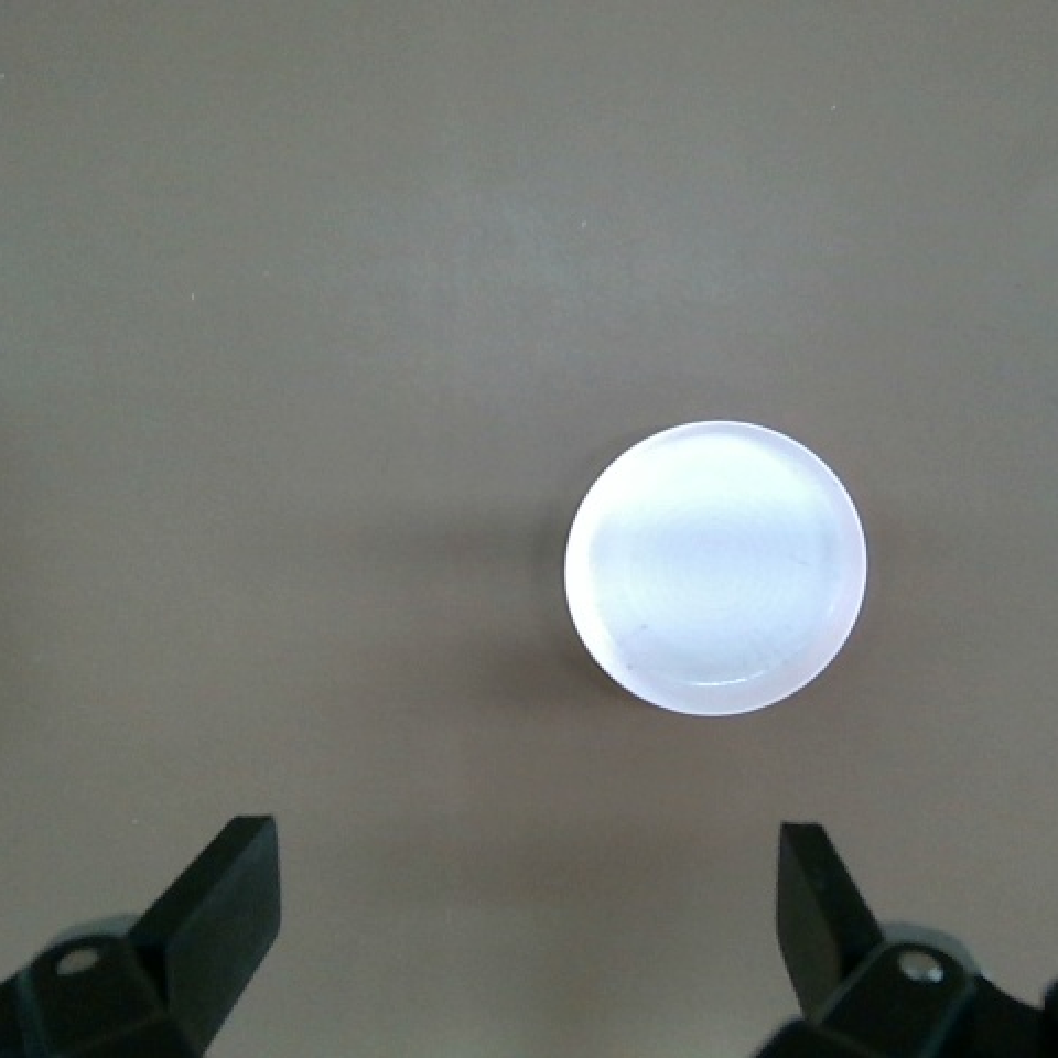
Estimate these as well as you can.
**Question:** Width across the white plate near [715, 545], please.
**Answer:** Around 0.185 m.

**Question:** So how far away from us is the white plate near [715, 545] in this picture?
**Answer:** Around 0.539 m.

